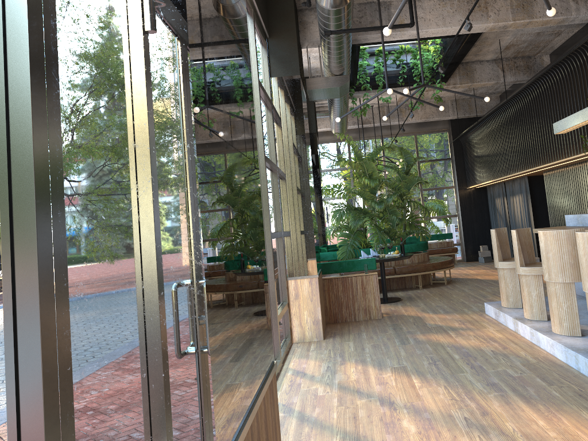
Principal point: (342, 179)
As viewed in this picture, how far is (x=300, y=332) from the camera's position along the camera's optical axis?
241 inches

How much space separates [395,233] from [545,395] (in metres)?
7.02

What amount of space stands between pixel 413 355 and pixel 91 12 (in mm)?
4532

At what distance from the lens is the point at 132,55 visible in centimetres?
134

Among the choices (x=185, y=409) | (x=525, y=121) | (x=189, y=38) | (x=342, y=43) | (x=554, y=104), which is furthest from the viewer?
(x=525, y=121)

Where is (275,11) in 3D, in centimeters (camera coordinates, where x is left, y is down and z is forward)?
(86, -214, 648)

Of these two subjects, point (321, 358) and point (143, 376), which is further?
point (321, 358)

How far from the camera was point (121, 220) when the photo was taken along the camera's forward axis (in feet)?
4.28

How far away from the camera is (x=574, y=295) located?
4.64 meters

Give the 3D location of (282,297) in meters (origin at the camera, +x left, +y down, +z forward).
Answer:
(0.72, 1.40, 6.08)

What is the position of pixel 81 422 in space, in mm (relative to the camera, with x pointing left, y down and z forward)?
(644, 601, 1260)

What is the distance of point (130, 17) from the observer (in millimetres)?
1351

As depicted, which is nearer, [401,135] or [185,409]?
[185,409]

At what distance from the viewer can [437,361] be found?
4.78 meters

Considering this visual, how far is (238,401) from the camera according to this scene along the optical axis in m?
1.52

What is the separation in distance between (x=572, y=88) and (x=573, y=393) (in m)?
5.27

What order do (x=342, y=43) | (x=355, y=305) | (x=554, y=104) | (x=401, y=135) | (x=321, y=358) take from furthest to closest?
1. (x=401, y=135)
2. (x=554, y=104)
3. (x=355, y=305)
4. (x=342, y=43)
5. (x=321, y=358)

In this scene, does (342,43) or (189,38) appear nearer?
(189,38)

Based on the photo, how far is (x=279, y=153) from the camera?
6.33 meters

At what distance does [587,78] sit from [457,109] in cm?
672

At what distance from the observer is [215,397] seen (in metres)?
1.28

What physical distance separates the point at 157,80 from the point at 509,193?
11885 mm

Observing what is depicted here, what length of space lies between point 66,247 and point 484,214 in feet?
45.3
